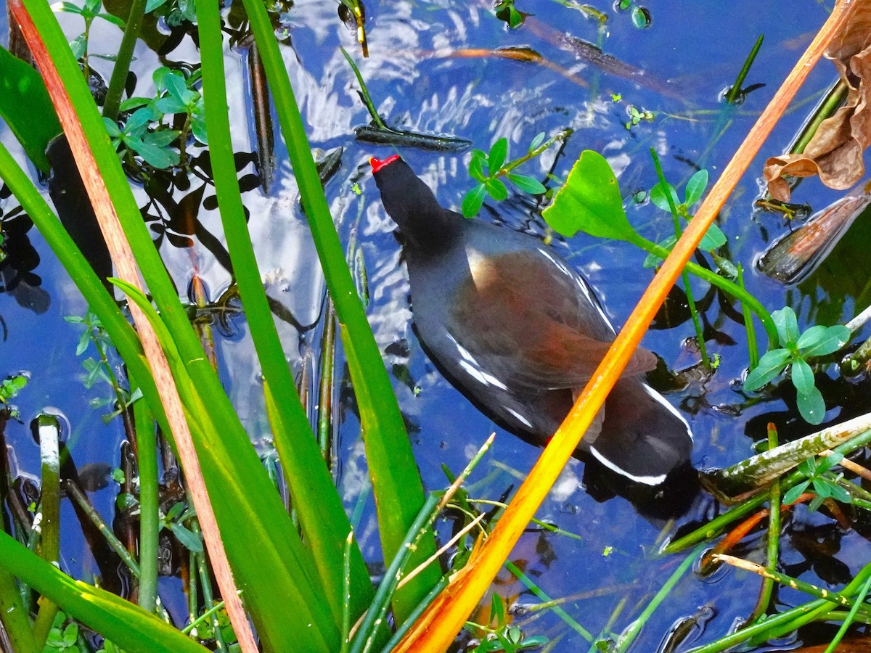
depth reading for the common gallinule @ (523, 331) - 0.794 m
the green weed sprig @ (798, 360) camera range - 0.746 m
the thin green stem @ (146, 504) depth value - 0.726 m
